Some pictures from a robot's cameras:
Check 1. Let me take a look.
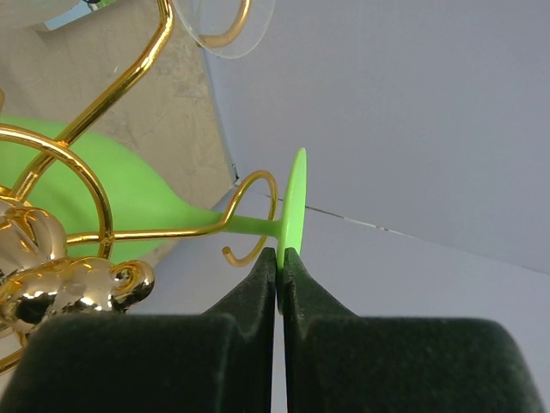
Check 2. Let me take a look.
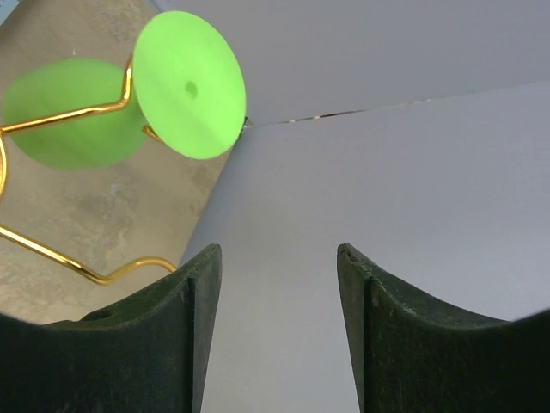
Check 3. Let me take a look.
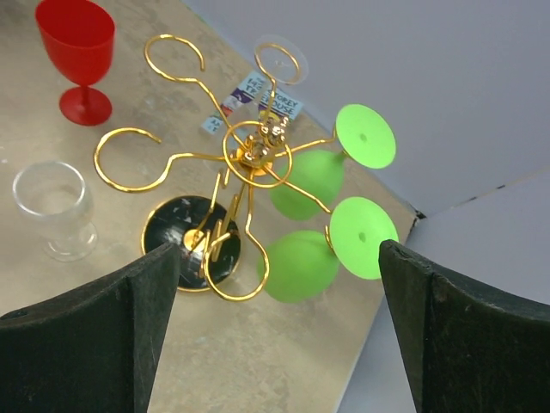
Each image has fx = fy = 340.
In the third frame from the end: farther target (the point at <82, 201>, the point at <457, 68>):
the point at <457, 68>
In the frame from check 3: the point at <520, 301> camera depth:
8.3 centimetres
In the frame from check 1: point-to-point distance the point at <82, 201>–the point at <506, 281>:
56.8 centimetres
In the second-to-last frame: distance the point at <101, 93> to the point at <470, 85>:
49.5 centimetres
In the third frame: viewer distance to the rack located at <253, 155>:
28.6 centimetres
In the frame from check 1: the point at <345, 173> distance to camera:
56.5 centimetres
